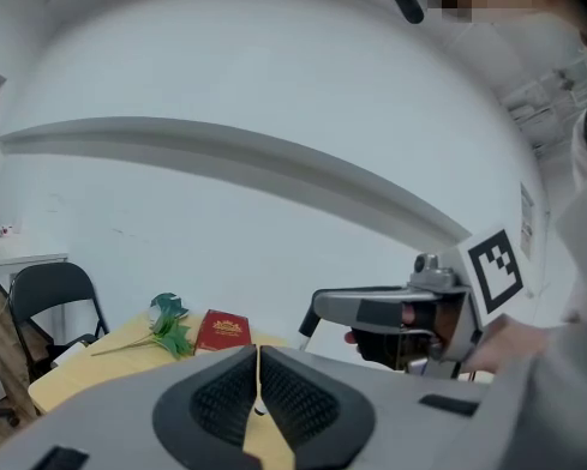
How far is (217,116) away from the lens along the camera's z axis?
579 mm

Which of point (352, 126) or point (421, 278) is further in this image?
point (352, 126)

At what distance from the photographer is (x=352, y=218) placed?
807 millimetres

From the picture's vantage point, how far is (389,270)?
2.736 ft

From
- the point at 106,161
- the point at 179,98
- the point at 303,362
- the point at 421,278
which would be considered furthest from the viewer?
the point at 106,161

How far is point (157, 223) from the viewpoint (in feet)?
2.18

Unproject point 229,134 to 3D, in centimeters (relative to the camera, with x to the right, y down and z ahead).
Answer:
(-23.2, -39.7, 64.0)

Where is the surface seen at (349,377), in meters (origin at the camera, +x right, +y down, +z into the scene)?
(0.026, 0.057, 0.061)

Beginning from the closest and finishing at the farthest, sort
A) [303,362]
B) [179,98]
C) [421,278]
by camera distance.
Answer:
1. [303,362]
2. [421,278]
3. [179,98]

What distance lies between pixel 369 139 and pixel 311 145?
233 millimetres

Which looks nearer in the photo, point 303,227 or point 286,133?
point 286,133

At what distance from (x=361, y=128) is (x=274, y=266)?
0.65 m

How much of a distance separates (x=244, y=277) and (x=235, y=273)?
0.04 meters

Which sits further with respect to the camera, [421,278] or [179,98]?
[179,98]

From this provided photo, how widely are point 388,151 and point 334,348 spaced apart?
88.8cm

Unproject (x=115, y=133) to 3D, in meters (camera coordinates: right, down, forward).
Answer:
(-0.911, -0.594, 0.638)

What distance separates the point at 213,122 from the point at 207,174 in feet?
0.73

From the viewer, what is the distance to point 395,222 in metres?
0.85

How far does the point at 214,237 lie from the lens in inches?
27.77

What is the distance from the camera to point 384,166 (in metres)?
0.67

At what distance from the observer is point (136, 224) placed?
2.119 feet

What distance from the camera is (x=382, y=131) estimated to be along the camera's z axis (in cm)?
67.1

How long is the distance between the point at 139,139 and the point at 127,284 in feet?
2.42
